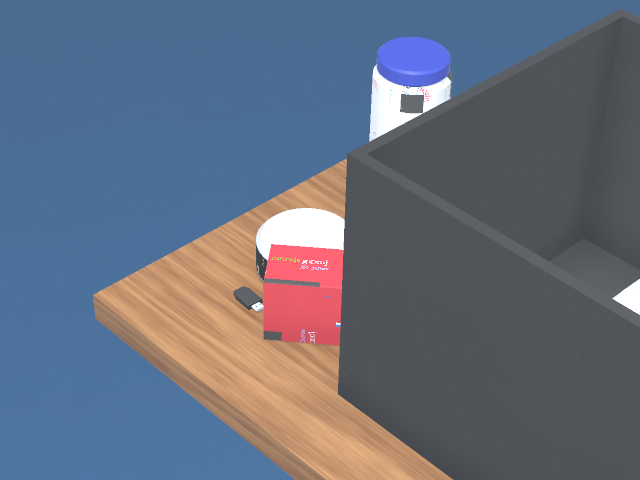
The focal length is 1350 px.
The surface at <277, 186> lies at roughly 270 cm from the camera.
Along the camera's viewing axis, the box seen at <303, 294> is 104 cm out.
The z-distance from the camera to the surface at <462, 194> is 100 cm.
The surface at <321, 266> is at a depth of 105 cm.
The z-distance from the camera to the plug seen at <248, 298> is 110 cm.
The range offset of the surface at <163, 459> beyond the surface at <606, 314> is 134 cm.
The range from the camera to the surface at <320, 319> is 105 cm.
